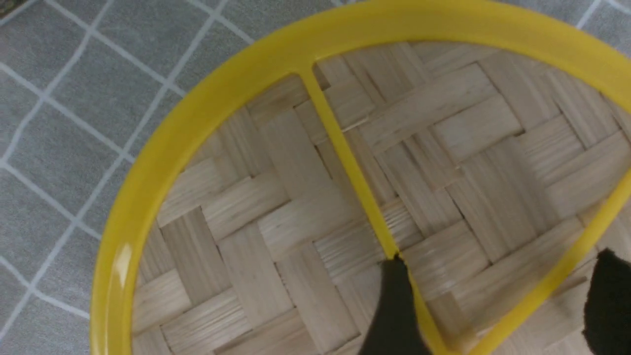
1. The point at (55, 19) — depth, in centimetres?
Looks like 22.4 cm.
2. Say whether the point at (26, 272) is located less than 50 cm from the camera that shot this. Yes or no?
Yes.
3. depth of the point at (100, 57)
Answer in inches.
Depth: 8.8 in.
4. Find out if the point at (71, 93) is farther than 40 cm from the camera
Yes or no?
No.
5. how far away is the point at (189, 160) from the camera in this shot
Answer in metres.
Roughly 0.150 m.
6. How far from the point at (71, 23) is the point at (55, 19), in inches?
I'd say 0.3 in.
